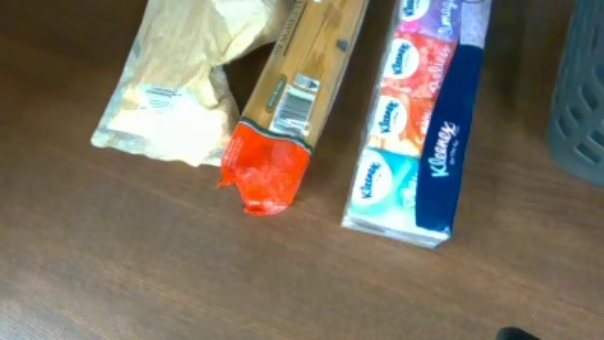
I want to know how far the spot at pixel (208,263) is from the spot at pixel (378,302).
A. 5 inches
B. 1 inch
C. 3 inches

A

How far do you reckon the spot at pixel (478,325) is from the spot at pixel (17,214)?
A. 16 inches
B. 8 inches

A

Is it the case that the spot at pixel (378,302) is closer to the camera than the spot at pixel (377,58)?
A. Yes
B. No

A

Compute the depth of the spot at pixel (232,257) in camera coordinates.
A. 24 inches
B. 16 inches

B

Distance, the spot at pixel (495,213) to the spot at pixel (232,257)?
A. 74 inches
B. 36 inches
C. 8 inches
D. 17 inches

C

